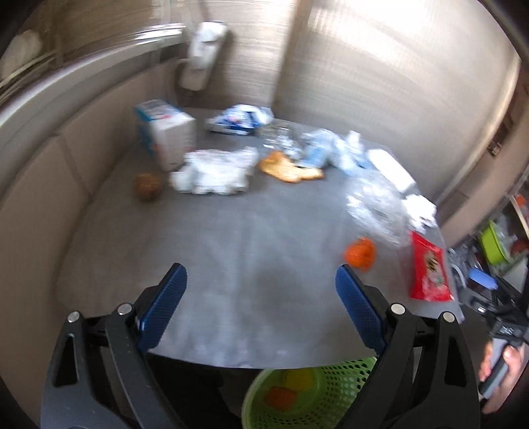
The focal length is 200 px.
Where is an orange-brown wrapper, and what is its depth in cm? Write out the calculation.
Pixel: (291, 167)
Edges: (262, 158), (312, 180)
Apparent span = √((312 − 262)² + (180 − 158)²) = 55 px
Actual span ≈ 7.5 cm
Depth = focal length × actual span ÷ apparent span = 200 × 7.5 ÷ 55 = 27.3 cm
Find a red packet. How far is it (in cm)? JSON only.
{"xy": [430, 271], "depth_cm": 19.4}
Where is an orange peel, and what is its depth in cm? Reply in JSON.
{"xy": [360, 252], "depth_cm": 18.5}
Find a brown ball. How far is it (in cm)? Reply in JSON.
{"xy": [147, 186], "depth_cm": 18.8}
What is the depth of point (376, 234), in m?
0.23
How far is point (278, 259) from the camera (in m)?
0.19
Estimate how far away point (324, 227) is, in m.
0.23
